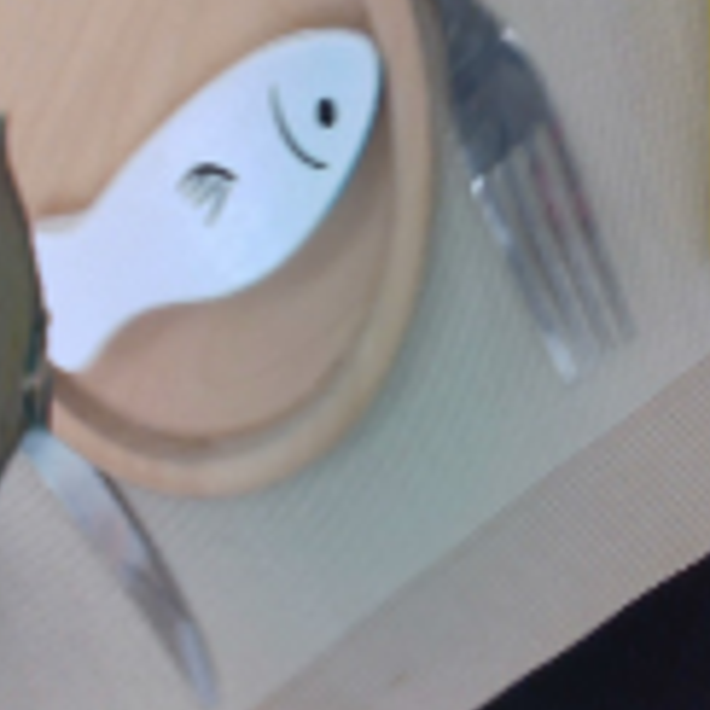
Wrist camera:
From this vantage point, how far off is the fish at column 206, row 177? 16.7 cm.
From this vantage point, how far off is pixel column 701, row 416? 18.5 cm.
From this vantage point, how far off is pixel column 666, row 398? 18.4 cm.
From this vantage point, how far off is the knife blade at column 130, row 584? 21.0 cm.
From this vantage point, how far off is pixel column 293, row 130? 16.3 cm.
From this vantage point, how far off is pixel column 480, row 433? 18.9 cm.
